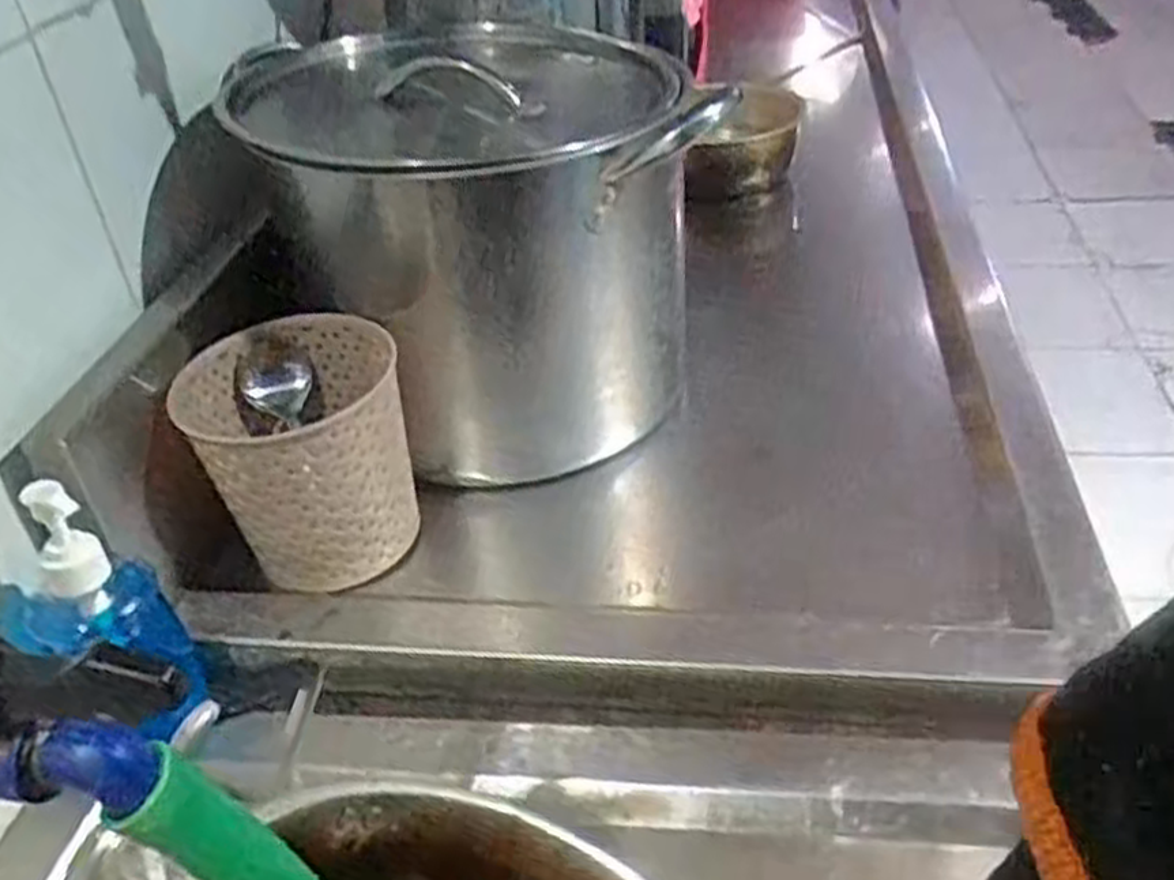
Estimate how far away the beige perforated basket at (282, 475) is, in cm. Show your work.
Endpoints: (294, 314), (294, 592)
True size ≈ 18.3 cm
Apparent size = 592 - 314 = 278 px
Focal length ≈ 1030 px
Depth = focal length · true size / apparent size = 1030 · 18.3 / 278 = 67.8 cm
